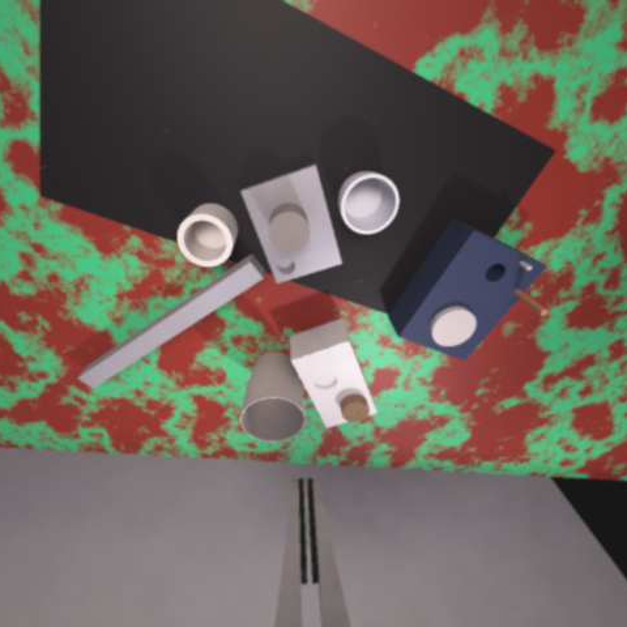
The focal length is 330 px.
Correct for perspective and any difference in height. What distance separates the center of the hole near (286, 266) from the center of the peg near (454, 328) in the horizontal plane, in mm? About 175 mm.
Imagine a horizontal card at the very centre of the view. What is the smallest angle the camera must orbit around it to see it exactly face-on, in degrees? About 32 degrees.
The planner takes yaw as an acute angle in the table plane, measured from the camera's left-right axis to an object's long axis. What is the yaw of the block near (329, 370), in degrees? About 70 degrees.
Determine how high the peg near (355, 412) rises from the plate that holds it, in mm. About 13 mm.
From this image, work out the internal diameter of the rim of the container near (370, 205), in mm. About 43 mm.
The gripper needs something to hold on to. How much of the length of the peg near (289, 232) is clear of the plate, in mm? About 33 mm.
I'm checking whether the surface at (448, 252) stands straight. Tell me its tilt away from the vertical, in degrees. About 1 degree.
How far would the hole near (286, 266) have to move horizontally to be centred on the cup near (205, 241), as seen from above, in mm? About 78 mm.
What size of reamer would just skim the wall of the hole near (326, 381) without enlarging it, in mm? About 25 mm.
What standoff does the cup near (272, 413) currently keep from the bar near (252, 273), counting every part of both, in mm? About 83 mm.
